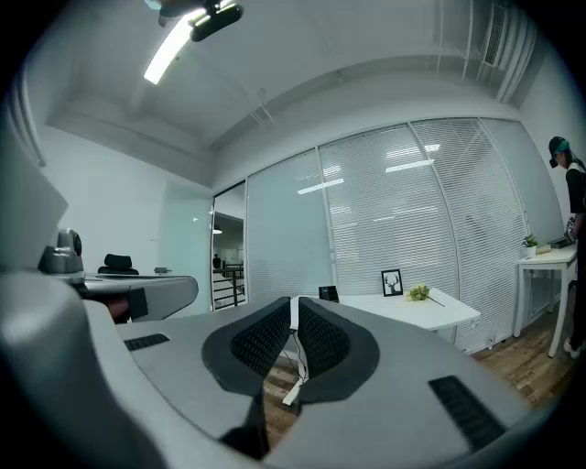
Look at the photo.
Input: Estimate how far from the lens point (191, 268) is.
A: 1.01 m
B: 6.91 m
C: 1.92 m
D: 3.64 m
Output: C: 1.92 m
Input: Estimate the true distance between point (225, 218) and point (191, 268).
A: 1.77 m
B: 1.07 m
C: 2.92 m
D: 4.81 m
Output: B: 1.07 m
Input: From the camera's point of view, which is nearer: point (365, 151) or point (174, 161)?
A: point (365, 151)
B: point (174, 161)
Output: A: point (365, 151)
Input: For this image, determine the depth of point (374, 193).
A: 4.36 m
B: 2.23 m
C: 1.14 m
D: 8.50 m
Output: C: 1.14 m
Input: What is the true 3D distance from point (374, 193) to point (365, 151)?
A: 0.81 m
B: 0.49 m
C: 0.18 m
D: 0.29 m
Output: B: 0.49 m
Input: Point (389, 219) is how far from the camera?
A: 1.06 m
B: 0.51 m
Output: A: 1.06 m
